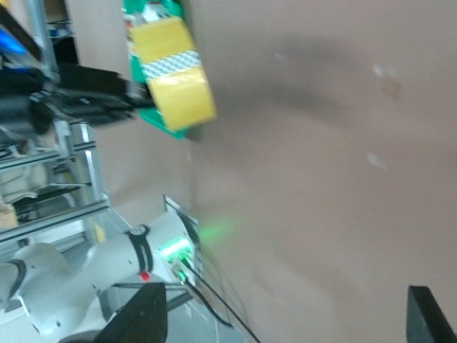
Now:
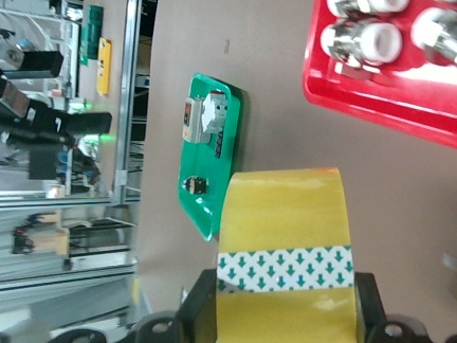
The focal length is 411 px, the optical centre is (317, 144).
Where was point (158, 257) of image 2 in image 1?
[130, 181]
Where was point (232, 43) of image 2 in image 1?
out of view
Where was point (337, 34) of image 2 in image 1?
out of view
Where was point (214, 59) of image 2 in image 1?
out of view
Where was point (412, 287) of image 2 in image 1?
[356, 100]
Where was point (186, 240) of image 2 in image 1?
[156, 152]
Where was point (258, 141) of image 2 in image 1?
[206, 35]
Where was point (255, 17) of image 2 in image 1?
out of view
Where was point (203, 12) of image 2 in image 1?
out of view
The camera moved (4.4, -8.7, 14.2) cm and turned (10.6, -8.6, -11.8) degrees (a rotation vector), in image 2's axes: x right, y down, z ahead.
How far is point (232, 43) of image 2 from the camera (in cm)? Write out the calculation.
In image 1: out of view, so can't triangulate
Depth ≈ 86.7 cm
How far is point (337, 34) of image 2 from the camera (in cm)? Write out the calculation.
In image 1: out of view, so can't triangulate
Depth ≈ 48.3 cm
